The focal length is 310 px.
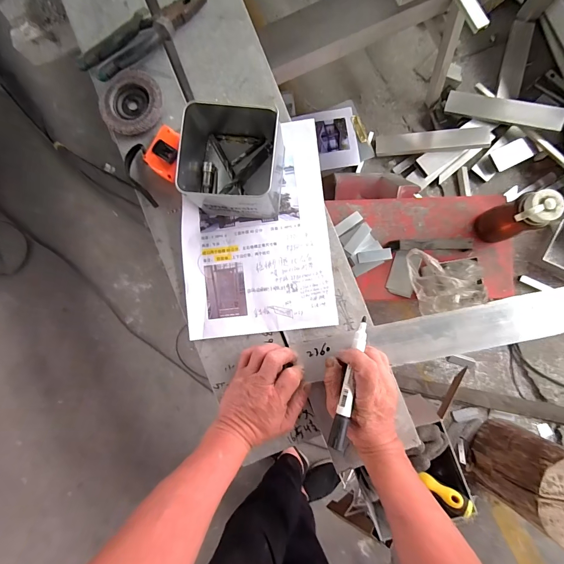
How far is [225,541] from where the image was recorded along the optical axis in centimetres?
60.0

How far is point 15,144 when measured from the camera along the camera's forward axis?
3.998ft

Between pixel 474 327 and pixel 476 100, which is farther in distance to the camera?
pixel 476 100

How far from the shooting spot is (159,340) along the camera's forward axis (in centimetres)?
111.9

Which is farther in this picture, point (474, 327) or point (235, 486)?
point (235, 486)

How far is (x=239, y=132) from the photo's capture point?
1.468ft

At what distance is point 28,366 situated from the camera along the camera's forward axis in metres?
1.169

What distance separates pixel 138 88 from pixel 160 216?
0.635 ft

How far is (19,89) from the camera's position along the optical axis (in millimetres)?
1289

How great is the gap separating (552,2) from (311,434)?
1525 millimetres

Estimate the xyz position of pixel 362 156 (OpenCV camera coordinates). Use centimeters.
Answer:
(28.6, -44.4, 110.9)

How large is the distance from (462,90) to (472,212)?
60.1cm

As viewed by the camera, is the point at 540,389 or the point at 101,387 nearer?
the point at 540,389

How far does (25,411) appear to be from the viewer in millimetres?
1210

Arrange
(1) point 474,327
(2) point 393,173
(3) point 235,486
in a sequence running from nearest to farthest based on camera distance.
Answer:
(1) point 474,327, (3) point 235,486, (2) point 393,173

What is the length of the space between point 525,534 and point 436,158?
49.86 inches

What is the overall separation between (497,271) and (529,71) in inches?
32.18

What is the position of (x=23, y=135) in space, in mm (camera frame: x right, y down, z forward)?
(-1007, -570, 1220)

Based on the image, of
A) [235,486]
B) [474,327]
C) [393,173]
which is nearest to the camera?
[474,327]

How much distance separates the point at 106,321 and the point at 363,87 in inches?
49.79

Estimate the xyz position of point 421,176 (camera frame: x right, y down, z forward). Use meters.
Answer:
(0.481, -0.364, 1.085)

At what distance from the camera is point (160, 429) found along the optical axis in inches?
43.68

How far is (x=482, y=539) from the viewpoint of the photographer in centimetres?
100.7
